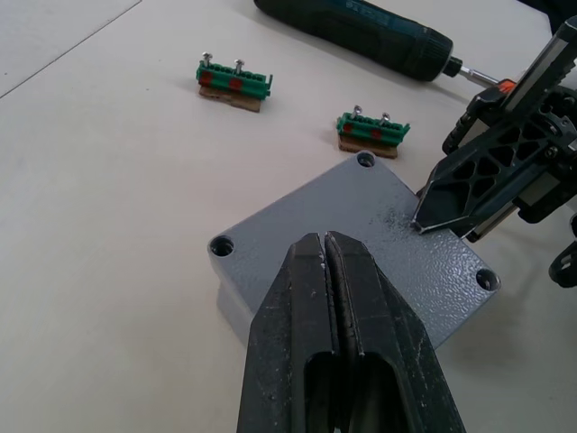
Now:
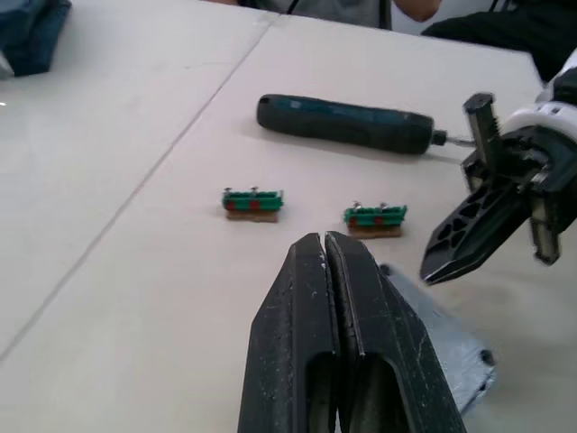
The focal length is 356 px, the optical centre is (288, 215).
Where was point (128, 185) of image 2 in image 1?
[78, 28]
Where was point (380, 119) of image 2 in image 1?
[397, 27]
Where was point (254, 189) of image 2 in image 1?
[239, 65]
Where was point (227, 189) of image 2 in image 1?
[206, 57]
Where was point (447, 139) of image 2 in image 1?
[460, 70]
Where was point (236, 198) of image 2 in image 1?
[215, 70]
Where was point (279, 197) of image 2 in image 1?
[267, 83]
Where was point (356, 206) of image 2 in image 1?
[355, 110]
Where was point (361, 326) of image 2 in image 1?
on the gripper
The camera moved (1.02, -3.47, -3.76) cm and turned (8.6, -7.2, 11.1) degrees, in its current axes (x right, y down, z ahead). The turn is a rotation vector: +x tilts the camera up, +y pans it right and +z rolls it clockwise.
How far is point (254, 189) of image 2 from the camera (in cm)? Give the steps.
Match in image 1: (239, 65)
Lens distortion: small
Without the rotation = (239, 65) rotated by (-8.6, 7.2, -11.1) degrees = (264, 133)
Disparity in y = 133 - 189 = -56 px
Pixels from centre = 133 - 215 = -82 px
Depth = (focal length · move down - pixels from centre · move ahead) / disparity = (356 · (-3.47) - (-82) · (-3.76)) / (-56) = (-1235.32 - 308.32) / (-56) = -1543.64 / (-56) = 27.6 cm
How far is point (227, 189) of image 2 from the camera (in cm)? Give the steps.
Match in image 1: (206, 57)
Lens distortion: small
Without the rotation = (206, 57) rotated by (-8.6, 7.2, -11.1) degrees = (233, 133)
Disparity in y = 133 - 189 = -56 px
Pixels from centre = 133 - 215 = -82 px
Depth = (focal length · move down - pixels from centre · move ahead) / disparity = (356 · (-3.47) - (-82) · (-3.76)) / (-56) = (-1235.32 - 308.32) / (-56) = -1543.64 / (-56) = 27.6 cm
